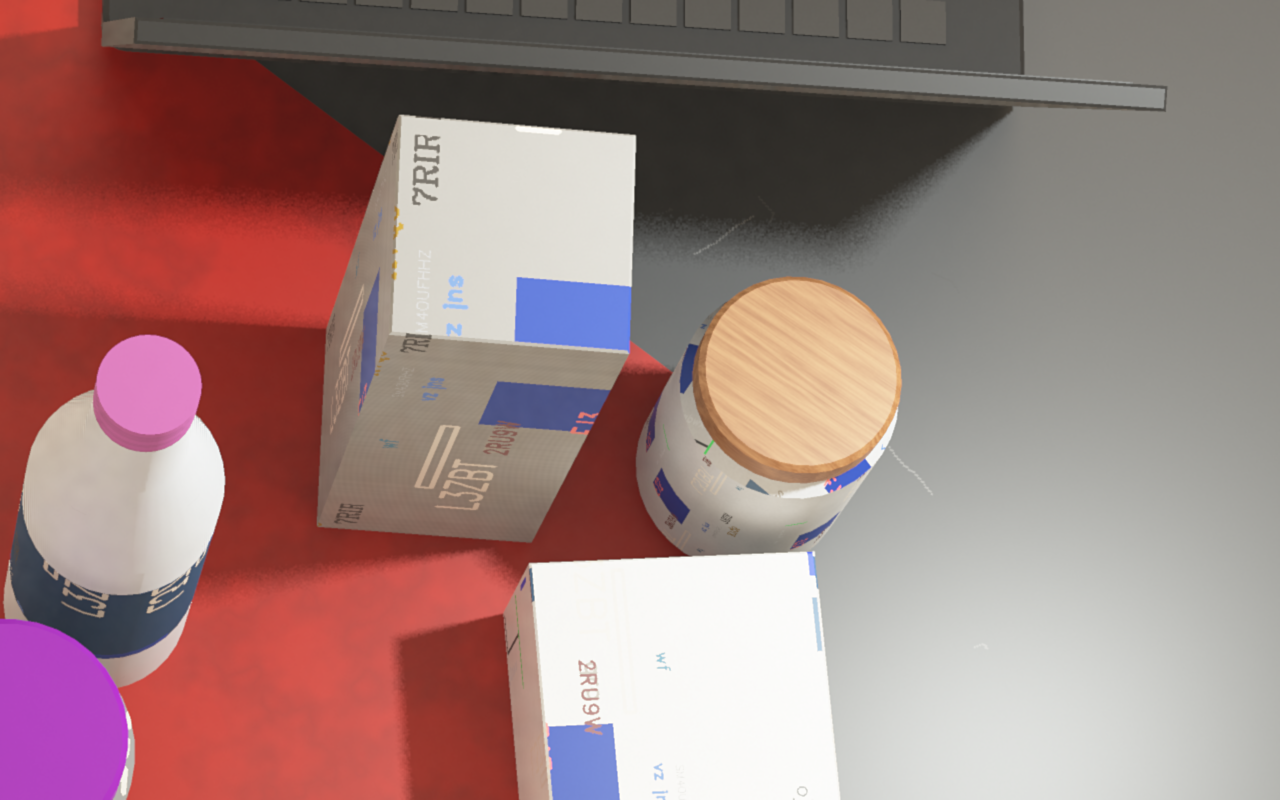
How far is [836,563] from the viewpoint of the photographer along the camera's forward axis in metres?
1.750

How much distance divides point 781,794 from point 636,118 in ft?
0.861

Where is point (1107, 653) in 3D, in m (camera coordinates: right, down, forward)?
(0.158, 0.086, 1.756)

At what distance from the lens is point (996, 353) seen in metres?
1.783

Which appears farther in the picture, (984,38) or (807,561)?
(984,38)

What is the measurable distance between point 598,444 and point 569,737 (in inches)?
5.27

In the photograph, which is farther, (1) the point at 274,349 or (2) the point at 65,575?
(1) the point at 274,349

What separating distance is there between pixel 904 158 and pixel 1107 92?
201 mm

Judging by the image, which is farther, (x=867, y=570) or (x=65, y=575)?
(x=867, y=570)

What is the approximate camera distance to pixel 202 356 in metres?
1.734

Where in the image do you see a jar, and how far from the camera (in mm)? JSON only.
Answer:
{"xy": [769, 420], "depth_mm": 1642}

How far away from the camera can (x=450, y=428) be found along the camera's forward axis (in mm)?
1618

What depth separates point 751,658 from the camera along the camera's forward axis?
1.670 meters

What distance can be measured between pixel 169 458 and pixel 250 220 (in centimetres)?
25.2

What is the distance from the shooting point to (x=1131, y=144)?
181.6 centimetres

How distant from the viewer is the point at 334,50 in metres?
1.569

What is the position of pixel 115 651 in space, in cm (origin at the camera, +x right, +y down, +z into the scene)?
(-16.7, 8.0, 164.8)

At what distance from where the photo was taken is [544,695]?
1.655 metres
